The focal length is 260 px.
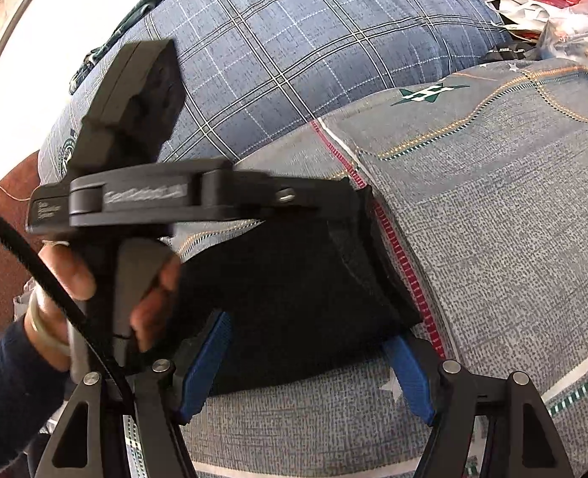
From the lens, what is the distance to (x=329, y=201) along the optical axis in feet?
0.336

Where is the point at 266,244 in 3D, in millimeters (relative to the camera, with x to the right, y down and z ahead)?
(-19, 4, 180)

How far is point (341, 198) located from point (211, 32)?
474 millimetres

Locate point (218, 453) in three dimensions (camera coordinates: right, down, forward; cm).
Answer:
(-4.4, 12.1, 10.6)

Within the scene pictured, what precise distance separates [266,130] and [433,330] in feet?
1.374

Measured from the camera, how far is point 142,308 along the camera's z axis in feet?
0.376

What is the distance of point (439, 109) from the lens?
8.39 inches

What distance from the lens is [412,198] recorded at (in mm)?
151

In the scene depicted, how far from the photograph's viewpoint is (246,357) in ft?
0.429

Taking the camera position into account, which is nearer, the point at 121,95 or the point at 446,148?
the point at 121,95

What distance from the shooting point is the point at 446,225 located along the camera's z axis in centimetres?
12.5

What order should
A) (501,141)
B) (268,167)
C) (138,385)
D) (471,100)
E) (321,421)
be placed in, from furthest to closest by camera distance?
(268,167), (471,100), (501,141), (321,421), (138,385)

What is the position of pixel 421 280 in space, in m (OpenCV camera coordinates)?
(0.062, 0.020, 0.115)

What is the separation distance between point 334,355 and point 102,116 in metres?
0.148

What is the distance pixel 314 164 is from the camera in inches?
9.94

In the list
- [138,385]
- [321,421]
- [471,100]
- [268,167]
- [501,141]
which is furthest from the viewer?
[268,167]

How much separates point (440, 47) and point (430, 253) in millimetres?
446

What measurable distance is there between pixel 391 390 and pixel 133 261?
13.7 centimetres

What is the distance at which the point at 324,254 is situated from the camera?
5.74 inches

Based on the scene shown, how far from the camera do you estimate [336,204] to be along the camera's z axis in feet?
0.344

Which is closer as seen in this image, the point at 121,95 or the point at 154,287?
the point at 121,95

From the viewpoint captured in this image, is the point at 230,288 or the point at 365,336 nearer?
the point at 365,336

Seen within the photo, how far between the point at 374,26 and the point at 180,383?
50.8 cm
